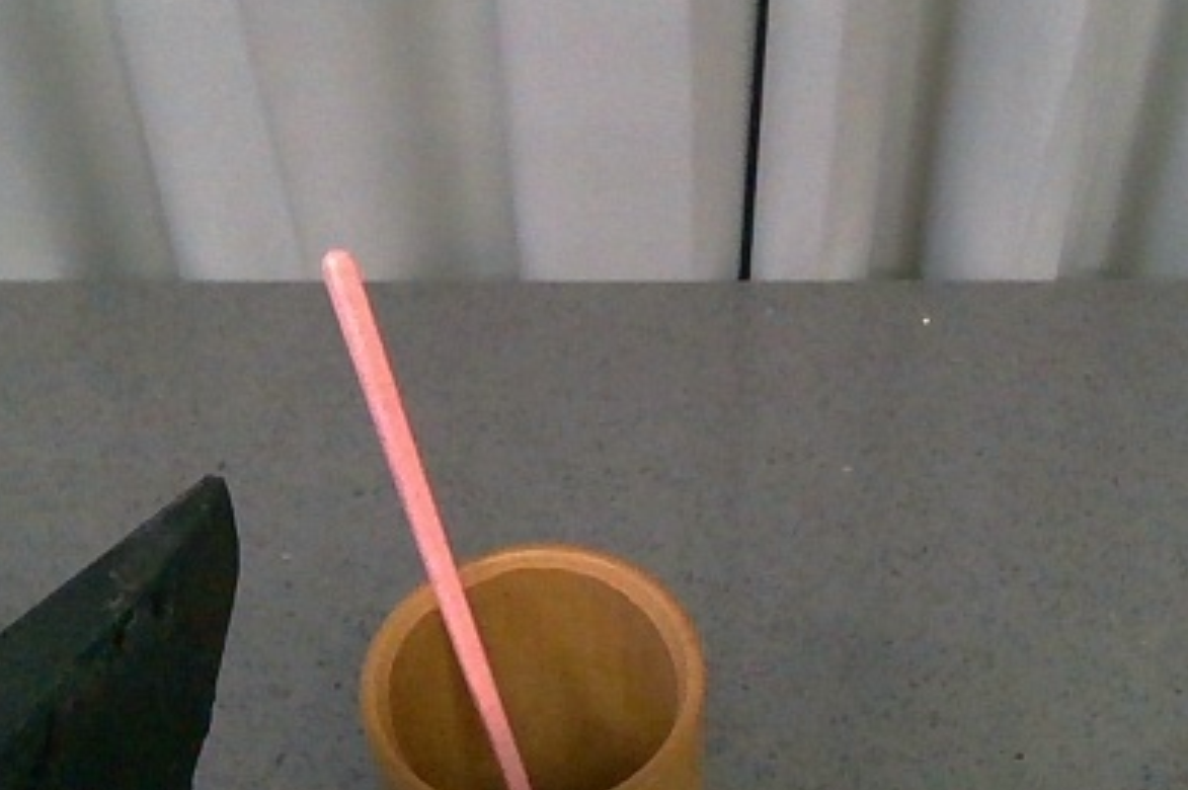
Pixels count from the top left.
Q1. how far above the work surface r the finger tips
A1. 29.0 cm

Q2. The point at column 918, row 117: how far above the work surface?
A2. 7.9 cm

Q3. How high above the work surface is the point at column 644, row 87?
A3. 11.7 cm

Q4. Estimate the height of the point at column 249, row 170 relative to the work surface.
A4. 7.0 cm

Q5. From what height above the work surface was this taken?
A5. 36.0 cm

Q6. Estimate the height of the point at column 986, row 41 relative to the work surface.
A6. 13.0 cm

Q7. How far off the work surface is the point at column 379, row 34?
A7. 13.8 cm

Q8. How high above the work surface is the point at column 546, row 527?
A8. 0.0 cm

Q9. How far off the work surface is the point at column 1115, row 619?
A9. 0.0 cm

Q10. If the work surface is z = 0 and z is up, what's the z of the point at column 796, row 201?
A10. 4.6 cm

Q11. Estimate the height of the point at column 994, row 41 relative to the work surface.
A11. 13.2 cm

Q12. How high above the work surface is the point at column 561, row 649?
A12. 10.0 cm

